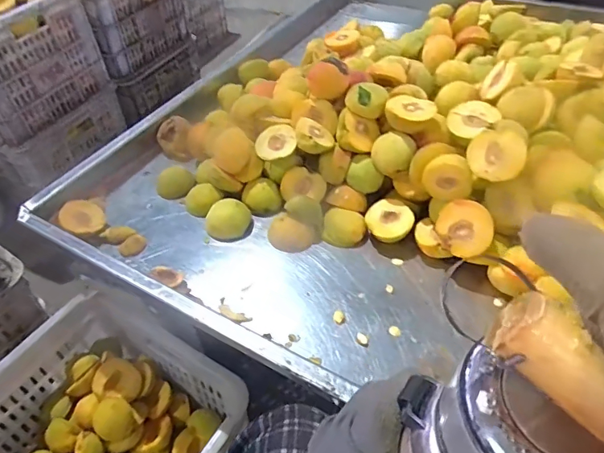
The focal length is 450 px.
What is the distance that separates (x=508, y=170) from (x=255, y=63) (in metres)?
0.598

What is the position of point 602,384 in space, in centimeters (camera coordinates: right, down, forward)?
(8.9, 4.7, 13.8)

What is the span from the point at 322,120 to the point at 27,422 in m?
0.670

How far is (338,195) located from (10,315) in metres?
0.638

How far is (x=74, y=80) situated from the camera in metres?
1.131

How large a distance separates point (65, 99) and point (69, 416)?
0.787 metres

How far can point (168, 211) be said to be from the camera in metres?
0.706

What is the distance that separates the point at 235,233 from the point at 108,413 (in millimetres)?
332

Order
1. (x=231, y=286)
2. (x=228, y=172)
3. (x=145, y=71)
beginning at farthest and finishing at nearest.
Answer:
(x=145, y=71) > (x=228, y=172) > (x=231, y=286)

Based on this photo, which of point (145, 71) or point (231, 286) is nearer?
point (231, 286)

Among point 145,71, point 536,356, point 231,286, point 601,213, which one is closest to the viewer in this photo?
point 536,356

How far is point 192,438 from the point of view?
0.677 meters

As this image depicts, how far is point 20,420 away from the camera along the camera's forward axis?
70.3cm

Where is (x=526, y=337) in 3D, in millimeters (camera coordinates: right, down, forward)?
(68, 34, 140)

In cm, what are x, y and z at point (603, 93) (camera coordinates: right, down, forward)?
(39.6, -17.5, 60.6)

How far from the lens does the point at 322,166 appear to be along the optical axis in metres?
0.658

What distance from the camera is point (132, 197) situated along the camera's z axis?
28.03 inches

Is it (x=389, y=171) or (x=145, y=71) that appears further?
(x=145, y=71)

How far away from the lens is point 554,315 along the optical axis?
0.142m

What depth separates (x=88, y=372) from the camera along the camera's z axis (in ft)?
2.358

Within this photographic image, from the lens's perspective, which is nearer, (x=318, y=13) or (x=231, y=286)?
(x=231, y=286)

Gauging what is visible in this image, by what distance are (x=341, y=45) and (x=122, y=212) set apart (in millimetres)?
486

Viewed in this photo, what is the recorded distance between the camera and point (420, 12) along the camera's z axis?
1.264 metres
